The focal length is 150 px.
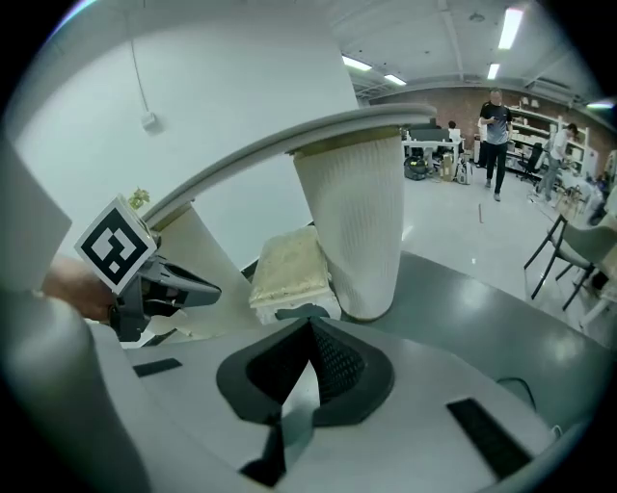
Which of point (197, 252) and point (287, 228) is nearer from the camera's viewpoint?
point (197, 252)

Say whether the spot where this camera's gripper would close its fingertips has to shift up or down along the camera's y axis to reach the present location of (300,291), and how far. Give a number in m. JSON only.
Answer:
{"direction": "down", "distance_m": 0.080}

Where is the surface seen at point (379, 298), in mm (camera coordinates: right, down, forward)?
(285, 213, 546)

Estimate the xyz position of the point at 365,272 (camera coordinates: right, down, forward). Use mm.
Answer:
(187, 84, 464)

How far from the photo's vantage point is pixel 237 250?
1.181 meters

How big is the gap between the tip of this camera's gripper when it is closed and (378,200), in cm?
33.2

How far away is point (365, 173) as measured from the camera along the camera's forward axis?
0.974 ft

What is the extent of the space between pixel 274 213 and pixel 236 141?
0.647 m

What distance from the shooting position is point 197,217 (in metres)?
0.460

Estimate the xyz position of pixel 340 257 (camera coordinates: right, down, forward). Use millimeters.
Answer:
(100, 35, 462)

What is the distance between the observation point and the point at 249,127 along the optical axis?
82.5 centimetres

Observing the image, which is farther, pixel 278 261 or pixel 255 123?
pixel 255 123

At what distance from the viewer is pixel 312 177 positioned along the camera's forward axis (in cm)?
34.7

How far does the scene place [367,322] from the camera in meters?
0.648

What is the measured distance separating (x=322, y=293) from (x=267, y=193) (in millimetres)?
1004

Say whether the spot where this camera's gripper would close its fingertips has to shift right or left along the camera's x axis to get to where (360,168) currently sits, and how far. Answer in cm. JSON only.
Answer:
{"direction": "right", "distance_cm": 11.9}

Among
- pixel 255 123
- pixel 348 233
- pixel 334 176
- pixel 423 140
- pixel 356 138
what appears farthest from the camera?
pixel 423 140

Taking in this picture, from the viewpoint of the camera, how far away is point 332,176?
321 millimetres

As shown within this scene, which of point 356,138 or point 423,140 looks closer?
point 356,138

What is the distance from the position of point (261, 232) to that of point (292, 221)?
321mm

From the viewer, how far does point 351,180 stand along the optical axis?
0.312 m

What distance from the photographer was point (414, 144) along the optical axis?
2.442 meters

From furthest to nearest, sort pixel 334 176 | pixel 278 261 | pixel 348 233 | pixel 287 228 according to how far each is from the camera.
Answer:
pixel 287 228, pixel 278 261, pixel 348 233, pixel 334 176

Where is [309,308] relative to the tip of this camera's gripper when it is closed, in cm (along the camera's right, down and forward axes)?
(0.8, 15.7, 36.7)

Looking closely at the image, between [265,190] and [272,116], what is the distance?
0.598m

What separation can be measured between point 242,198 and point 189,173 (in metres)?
0.414

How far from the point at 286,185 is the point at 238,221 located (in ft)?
1.692
